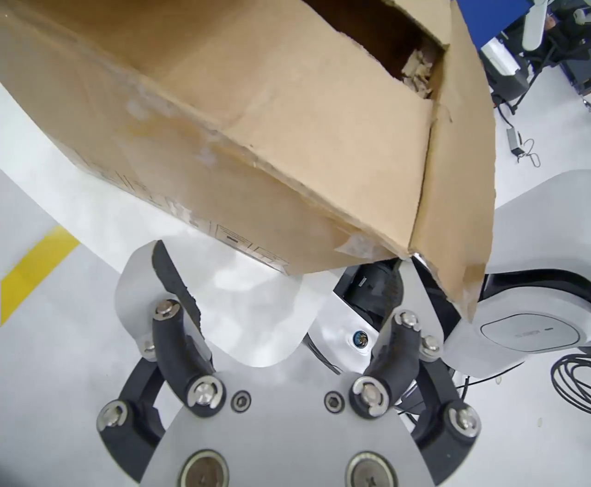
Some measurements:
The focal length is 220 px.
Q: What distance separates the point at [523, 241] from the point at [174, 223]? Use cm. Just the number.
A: 46.5
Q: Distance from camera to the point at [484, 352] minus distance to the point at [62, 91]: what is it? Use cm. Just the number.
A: 33.2
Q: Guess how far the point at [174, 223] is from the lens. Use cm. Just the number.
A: 21.7
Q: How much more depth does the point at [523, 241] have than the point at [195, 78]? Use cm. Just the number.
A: 21.7
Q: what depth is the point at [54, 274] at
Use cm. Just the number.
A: 67.8
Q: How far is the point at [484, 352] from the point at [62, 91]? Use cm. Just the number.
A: 66.9
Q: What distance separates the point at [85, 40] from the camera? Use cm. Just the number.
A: 6.7
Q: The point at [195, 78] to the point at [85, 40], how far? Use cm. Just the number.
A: 3.9
